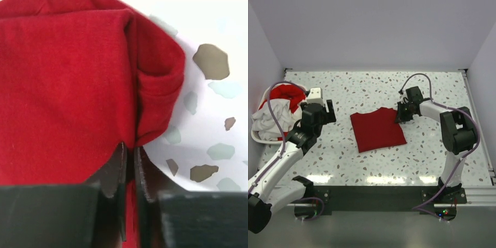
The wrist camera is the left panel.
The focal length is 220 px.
1. How far does the red cloth at <63, 92> sit to either side of the jaws? A rough figure will do. Spell it out.
left: four centimetres
2. Along the approach axis, how far is the red cloth at <63, 92> ahead of the jaws? A rough figure will do. Spell it out.
two centimetres
